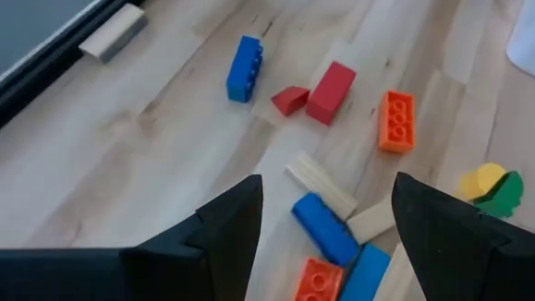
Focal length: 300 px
(1) To close the gap between the blue block near [245, 67] and the red block near [330, 90] by moving only the blue block near [245, 67], which way should the arm slide it in the image, left or right?
Solution: right
(2) To crop away whatever lies beyond the orange block near [396, 121], on the side opposite the blue block near [245, 67], which edge of the image would you trim, right or left?
Solution: right
(3) Which half of the frame is the worse place to drop a tool that must not touch the orange block near [396, 121], left or right?
Solution: right
